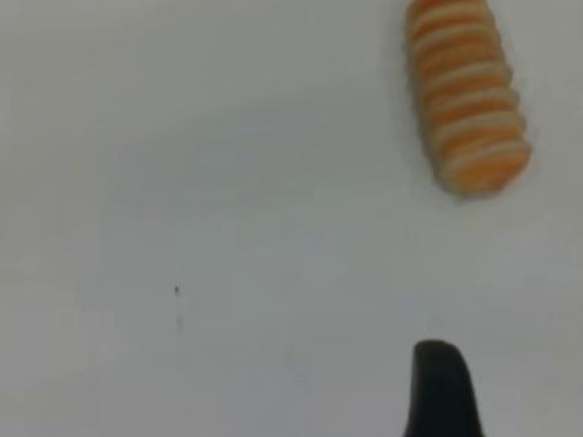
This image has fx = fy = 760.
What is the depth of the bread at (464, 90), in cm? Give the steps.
True span ≈ 6.2 cm
Edges: (417, 102), (510, 79)
Span in pixels = √((510 − 417)² + (102 − 79)²) = 96 px
Depth = focal length × true span ÷ span in pixels = 760 × 6.2 ÷ 96 = 49.1 cm
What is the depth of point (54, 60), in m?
0.564
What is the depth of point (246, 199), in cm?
52.0
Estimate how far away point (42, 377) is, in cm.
48.8
